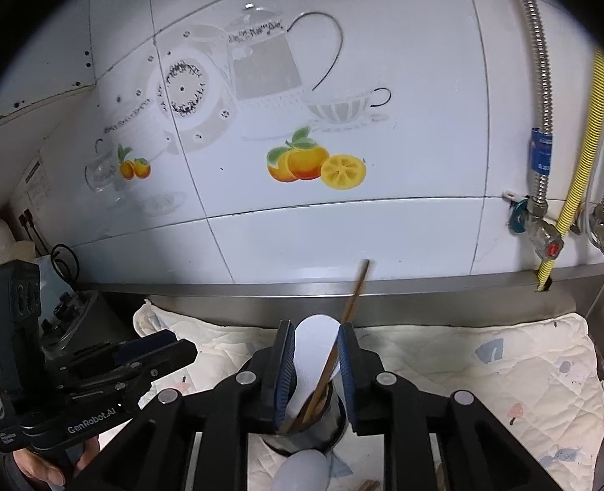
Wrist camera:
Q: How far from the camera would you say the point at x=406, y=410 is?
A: 58 millimetres
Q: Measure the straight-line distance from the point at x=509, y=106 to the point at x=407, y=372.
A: 348 millimetres
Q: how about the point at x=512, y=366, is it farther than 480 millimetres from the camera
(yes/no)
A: no
